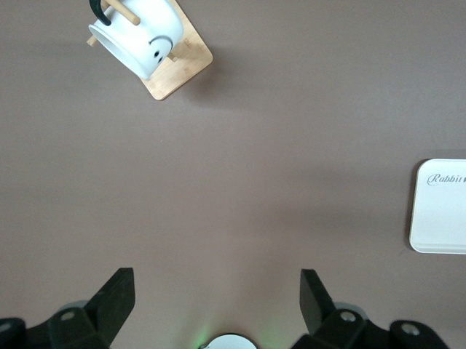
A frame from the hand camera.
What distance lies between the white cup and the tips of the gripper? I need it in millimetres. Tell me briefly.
About 303 mm.
